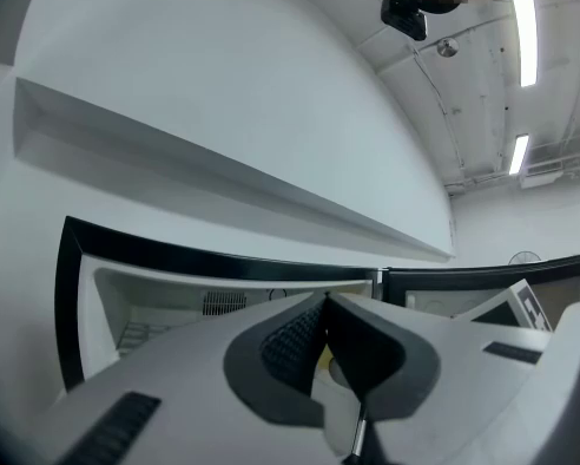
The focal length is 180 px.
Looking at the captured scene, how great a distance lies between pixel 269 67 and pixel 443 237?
3.171m

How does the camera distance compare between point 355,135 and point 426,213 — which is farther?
point 426,213

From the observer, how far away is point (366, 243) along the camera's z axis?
113.9 centimetres

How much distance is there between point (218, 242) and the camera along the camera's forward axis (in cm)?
60.1

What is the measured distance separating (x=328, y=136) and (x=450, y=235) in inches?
149.75

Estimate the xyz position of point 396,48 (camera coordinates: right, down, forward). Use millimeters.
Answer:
(910, -1660, 918)

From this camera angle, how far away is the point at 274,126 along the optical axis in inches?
21.15

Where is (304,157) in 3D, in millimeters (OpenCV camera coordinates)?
(49, -274, 613)

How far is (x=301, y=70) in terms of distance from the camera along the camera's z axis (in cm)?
62.5

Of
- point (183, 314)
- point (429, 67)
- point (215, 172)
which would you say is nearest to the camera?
point (183, 314)

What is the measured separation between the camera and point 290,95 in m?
0.584

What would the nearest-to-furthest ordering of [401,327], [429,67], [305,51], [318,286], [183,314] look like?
1. [401,327]
2. [318,286]
3. [183,314]
4. [305,51]
5. [429,67]

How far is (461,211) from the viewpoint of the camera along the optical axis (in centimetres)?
318.1

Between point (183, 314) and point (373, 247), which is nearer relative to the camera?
point (183, 314)

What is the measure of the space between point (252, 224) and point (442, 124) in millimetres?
2752

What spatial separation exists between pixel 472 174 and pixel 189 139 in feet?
15.777

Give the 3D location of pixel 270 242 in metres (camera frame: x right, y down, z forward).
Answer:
(-0.078, 0.040, 0.721)

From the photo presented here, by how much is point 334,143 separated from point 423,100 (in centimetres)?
187.4

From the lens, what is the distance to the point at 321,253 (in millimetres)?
886

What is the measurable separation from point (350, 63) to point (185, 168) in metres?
1.379

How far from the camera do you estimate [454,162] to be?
2.240m

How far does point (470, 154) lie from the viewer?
6.689 feet

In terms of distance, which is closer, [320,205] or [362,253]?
[320,205]
